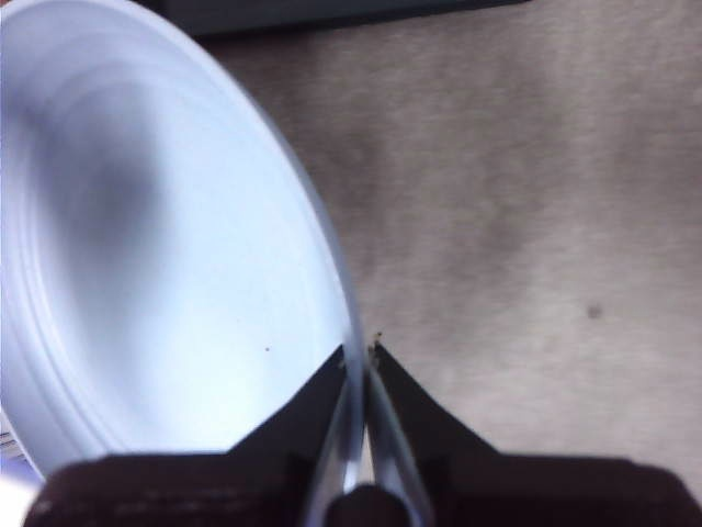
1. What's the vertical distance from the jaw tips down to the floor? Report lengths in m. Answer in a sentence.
The tips are 0.107 meters up.
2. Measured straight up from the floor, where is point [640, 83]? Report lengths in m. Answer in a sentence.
Its height is 0.000 meters.
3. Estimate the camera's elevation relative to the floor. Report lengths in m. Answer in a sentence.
The camera is at 0.218 meters.
